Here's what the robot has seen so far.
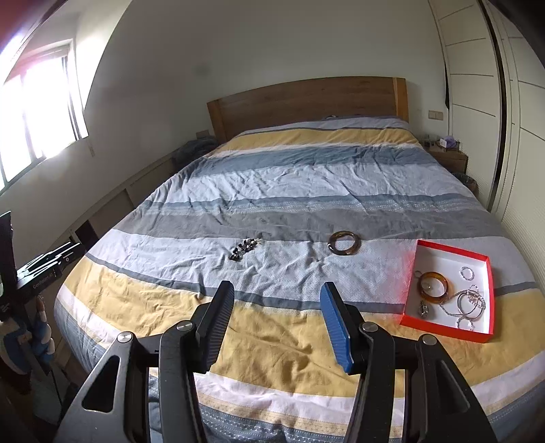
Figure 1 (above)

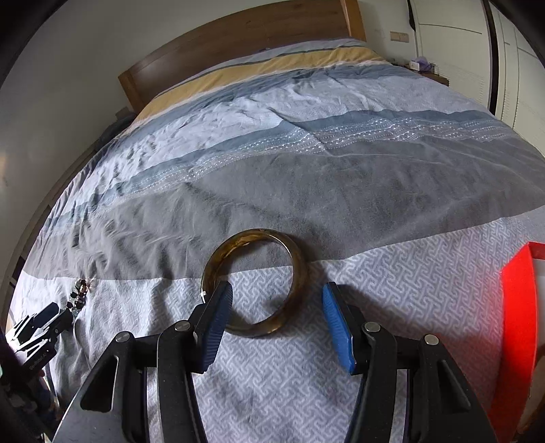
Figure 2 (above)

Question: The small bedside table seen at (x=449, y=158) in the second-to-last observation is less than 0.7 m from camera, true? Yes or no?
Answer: No

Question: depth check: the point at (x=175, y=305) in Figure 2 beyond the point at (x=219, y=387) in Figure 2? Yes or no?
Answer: Yes

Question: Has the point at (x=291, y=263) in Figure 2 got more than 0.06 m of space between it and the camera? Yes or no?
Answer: Yes

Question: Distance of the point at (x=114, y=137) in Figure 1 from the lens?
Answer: Its depth is about 1.17 m.

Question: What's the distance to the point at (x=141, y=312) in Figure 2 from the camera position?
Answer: 0.14 m, roughly.

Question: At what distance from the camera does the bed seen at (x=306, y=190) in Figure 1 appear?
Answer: The bed seen at (x=306, y=190) in Figure 1 sits about 0.79 m away.

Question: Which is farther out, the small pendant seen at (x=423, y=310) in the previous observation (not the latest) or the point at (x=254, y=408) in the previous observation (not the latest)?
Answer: My answer is the small pendant seen at (x=423, y=310) in the previous observation (not the latest).

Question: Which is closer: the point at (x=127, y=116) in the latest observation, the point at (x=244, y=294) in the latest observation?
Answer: Going with the point at (x=244, y=294) in the latest observation.

